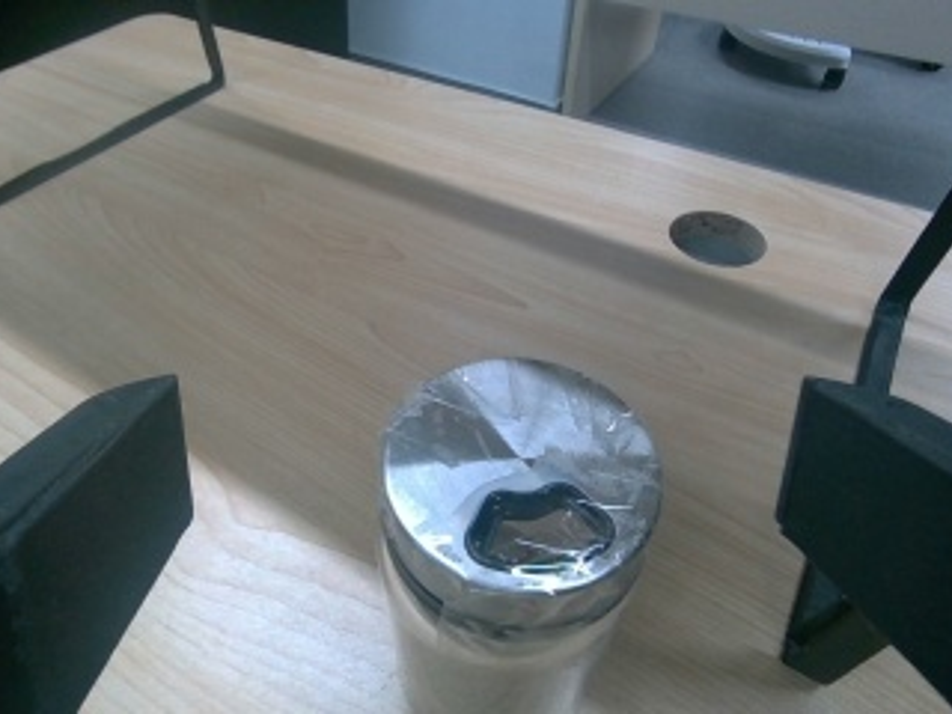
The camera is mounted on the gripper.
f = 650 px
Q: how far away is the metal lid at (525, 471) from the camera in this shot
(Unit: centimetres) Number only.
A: 16.0
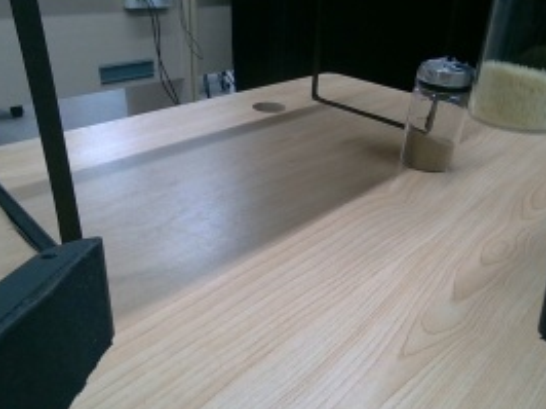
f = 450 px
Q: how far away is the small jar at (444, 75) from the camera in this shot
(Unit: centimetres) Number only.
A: 45.7
